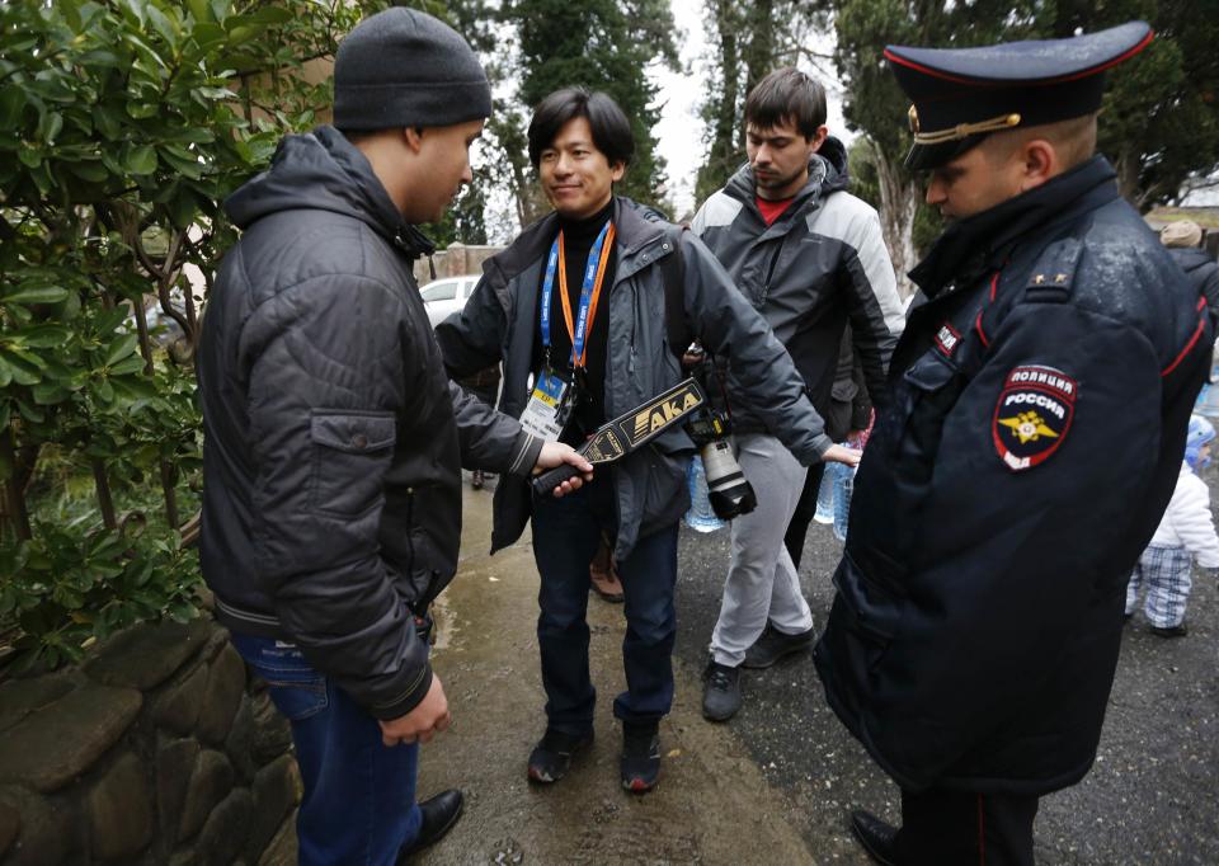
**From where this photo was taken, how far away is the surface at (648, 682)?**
about 1.84 metres

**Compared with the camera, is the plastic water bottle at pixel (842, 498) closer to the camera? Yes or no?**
no

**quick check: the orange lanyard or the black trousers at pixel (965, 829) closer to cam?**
the black trousers

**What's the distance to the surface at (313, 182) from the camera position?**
about 1.14 metres

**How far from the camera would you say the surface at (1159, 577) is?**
about 2.43 metres

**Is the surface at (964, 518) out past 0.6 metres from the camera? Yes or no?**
yes

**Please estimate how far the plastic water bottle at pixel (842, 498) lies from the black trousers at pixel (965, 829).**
about 1.60 metres

